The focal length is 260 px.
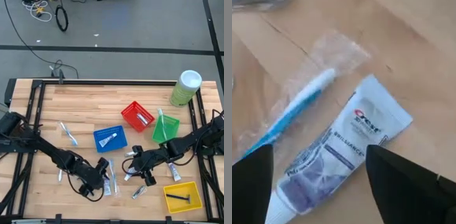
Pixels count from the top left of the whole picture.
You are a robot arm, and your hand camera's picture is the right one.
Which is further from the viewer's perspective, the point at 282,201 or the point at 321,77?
the point at 321,77

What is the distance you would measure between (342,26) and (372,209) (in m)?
0.122

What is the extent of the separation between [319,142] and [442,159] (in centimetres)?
6.6

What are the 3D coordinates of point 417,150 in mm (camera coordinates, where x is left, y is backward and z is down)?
(-39, -148, 21)

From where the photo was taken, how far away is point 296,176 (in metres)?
0.129

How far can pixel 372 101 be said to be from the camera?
0.478ft

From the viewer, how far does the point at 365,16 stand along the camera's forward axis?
7.29 inches

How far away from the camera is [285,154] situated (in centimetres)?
15.3

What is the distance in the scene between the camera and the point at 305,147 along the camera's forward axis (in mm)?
153

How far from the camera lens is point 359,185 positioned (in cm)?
14.3

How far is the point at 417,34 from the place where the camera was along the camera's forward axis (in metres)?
0.175

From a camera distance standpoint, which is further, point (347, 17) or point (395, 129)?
point (347, 17)

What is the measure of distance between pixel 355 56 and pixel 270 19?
0.077 meters

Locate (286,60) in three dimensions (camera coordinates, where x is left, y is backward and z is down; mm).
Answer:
(41, -178, -36)

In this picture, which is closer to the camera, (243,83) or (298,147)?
(298,147)

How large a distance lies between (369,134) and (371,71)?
4.7cm

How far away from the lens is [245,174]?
7.3 centimetres
